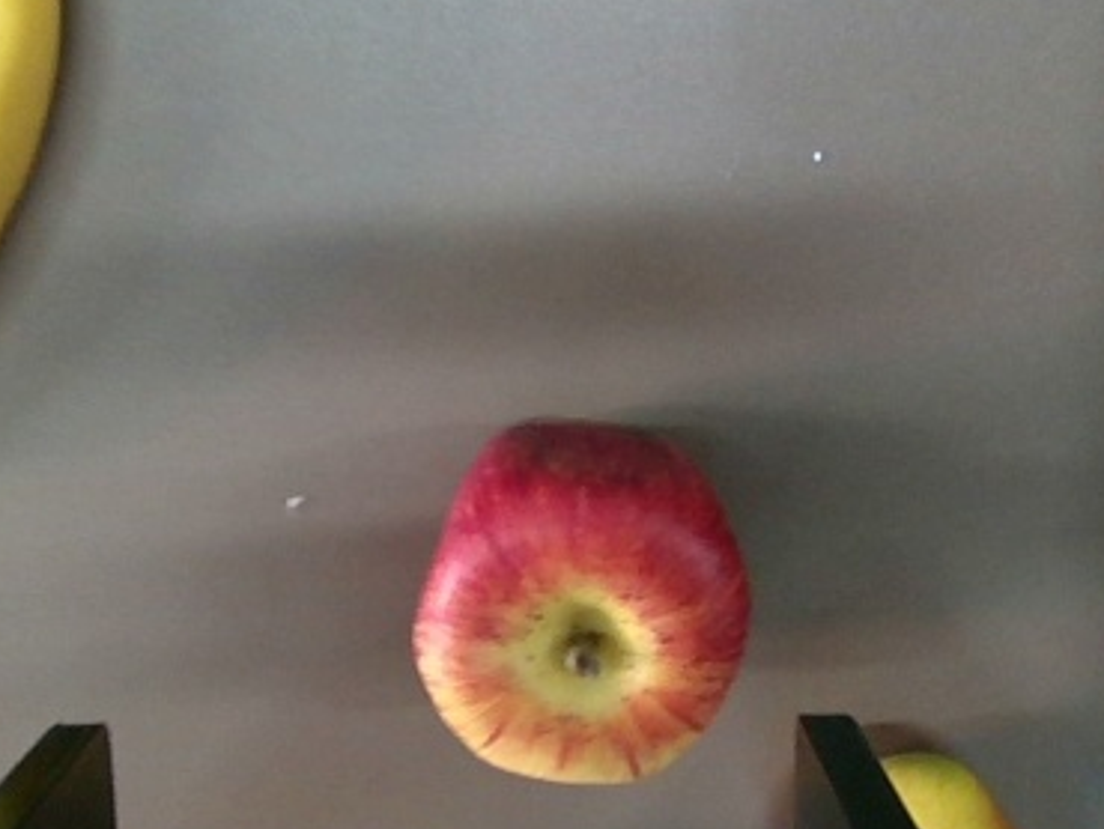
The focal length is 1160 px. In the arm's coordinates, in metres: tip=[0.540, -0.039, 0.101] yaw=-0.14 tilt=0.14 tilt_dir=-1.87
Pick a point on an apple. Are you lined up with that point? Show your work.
Apple: pixel (583, 600)
Where the gripper would land: (484, 580)
Gap right in the picture ≈ 0.019 m
Gap up in the picture ≈ -0.004 m
Picture right, in the arm's axes = (cos(yaw), sin(yaw)) = (cos(-0.14), sin(-0.14)) = (0.990, -0.140)
Picture up, in the arm's axes = (-sin(yaw), cos(yaw)) = (0.140, 0.990)
Move = gap right × picture right + gap up × picture up = 0.019 × (0.990, -0.140) + (-0.004) × (0.140, 0.990) = (0.018, -0.007) m
Goal = tip + move = (0.540, -0.039) + (0.018, -0.007) = (0.558, -0.046) m
Length of the move = √(0.018² + (-0.007)²) = 0.019 m
Lined up (within 0.02 m)? 0.019 < 0.02, so yes
